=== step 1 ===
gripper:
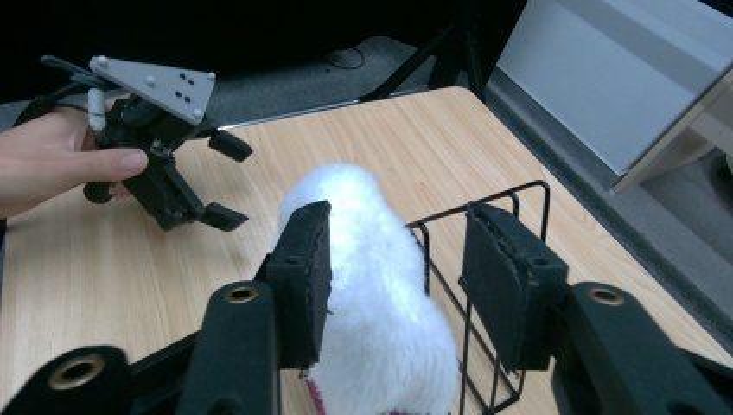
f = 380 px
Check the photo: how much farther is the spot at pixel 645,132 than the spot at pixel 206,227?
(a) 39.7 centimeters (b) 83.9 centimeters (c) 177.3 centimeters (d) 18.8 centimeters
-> (b) 83.9 centimeters
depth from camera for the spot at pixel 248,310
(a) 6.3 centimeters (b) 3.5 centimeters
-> (a) 6.3 centimeters
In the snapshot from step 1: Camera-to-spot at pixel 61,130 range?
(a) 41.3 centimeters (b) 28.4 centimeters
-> (b) 28.4 centimeters
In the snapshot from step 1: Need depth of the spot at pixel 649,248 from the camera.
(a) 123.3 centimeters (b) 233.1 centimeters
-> (a) 123.3 centimeters
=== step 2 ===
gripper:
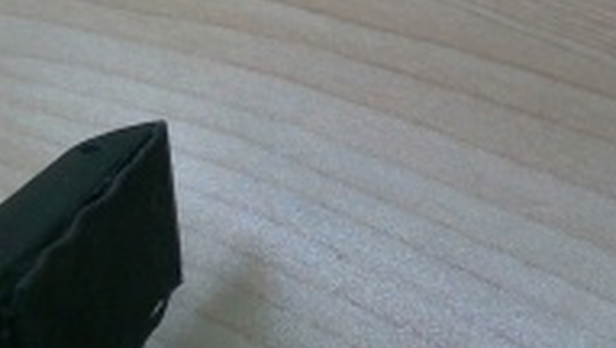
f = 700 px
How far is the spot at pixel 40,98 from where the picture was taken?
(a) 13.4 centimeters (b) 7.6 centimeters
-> (a) 13.4 centimeters
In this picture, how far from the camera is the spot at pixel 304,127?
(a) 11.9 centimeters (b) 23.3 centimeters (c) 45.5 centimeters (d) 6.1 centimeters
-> (a) 11.9 centimeters
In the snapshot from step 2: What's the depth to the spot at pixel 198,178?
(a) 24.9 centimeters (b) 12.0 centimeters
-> (b) 12.0 centimeters
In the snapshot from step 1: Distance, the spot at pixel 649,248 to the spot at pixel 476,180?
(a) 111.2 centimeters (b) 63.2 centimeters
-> (a) 111.2 centimeters
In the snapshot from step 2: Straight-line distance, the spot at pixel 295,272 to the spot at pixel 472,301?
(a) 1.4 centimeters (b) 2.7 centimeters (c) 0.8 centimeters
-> (b) 2.7 centimeters
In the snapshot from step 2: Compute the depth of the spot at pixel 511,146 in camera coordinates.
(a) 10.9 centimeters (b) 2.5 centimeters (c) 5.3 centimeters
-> (a) 10.9 centimeters
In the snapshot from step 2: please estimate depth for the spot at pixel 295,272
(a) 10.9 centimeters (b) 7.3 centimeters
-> (a) 10.9 centimeters
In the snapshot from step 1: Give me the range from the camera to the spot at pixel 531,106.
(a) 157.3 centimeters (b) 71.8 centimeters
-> (a) 157.3 centimeters
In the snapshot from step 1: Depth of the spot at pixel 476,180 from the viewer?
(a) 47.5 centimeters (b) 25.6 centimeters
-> (a) 47.5 centimeters
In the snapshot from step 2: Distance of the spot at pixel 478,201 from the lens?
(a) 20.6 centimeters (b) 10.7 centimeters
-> (b) 10.7 centimeters
